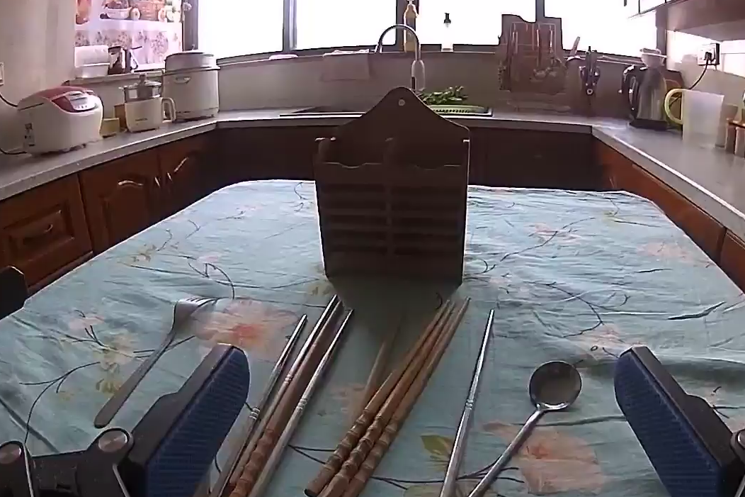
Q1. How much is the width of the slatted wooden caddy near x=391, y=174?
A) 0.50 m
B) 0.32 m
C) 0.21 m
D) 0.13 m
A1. D

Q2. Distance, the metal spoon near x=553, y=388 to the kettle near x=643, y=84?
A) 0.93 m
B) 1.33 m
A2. B

